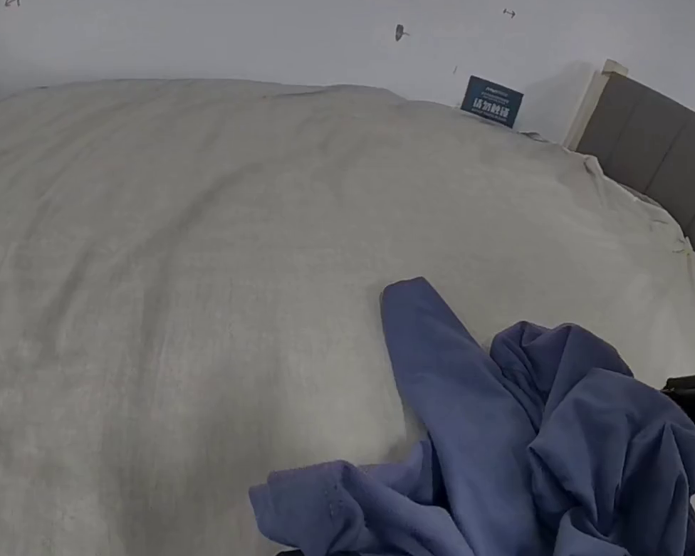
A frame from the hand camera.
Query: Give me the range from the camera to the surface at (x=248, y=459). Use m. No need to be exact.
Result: 0.19 m
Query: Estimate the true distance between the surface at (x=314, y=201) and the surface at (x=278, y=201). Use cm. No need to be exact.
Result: 4 cm
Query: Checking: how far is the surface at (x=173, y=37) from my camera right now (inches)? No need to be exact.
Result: 34 in
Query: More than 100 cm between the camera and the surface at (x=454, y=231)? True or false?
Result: false
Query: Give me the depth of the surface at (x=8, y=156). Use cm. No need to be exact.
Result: 40 cm
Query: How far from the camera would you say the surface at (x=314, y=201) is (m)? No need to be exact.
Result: 0.40 m
